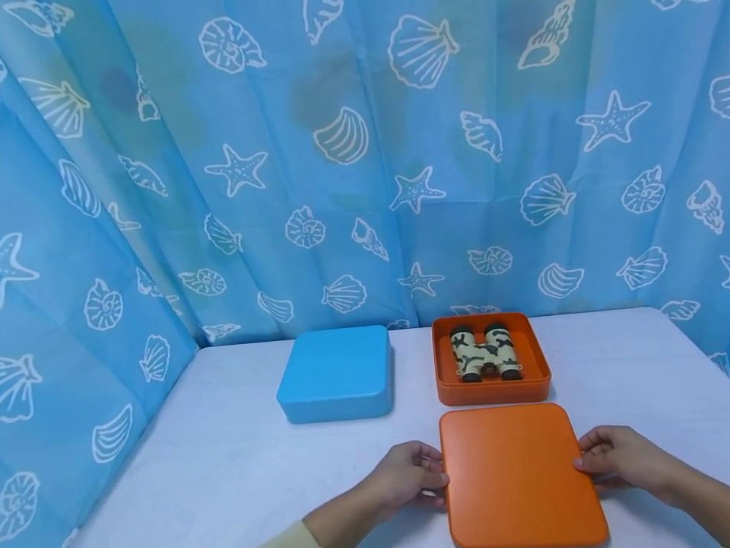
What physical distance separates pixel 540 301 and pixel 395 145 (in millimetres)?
455

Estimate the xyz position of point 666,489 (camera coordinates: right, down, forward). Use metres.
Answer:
(0.326, 0.259, 0.382)

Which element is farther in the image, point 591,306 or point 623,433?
point 591,306

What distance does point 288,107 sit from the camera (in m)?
0.594

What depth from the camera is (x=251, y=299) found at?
2.740 feet

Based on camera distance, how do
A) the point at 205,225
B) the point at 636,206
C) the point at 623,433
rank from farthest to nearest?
the point at 205,225 → the point at 636,206 → the point at 623,433

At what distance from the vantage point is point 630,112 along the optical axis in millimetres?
552

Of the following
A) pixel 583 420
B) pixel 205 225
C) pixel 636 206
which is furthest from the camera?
pixel 205 225

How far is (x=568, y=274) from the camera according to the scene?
0.715m

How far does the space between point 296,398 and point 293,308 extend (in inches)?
9.71

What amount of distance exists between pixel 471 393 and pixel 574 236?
1.211 feet

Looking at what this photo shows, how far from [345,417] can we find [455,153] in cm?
51.8

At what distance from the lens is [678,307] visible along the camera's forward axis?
73.9 centimetres

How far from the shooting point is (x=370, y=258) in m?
0.742

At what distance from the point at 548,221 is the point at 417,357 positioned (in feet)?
1.228

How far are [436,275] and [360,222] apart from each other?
19.3cm

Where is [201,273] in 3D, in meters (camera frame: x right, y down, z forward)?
(-0.336, -0.001, 0.809)

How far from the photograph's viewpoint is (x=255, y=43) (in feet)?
1.785

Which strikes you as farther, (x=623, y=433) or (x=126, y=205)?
(x=126, y=205)

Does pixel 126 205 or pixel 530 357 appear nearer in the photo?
pixel 530 357

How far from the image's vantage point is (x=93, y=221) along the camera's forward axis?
61.3cm

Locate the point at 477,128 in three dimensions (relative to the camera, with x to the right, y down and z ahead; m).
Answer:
(0.176, -0.250, 0.574)

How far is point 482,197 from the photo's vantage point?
0.639m
